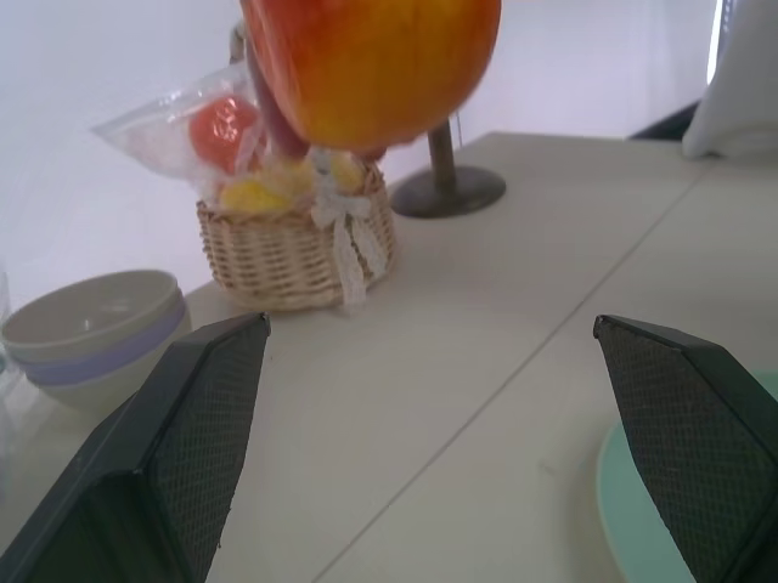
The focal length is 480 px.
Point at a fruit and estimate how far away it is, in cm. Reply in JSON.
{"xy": [220, 124], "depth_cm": 41.9}
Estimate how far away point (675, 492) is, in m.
0.076
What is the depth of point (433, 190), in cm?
67.3
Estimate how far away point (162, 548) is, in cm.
6.0
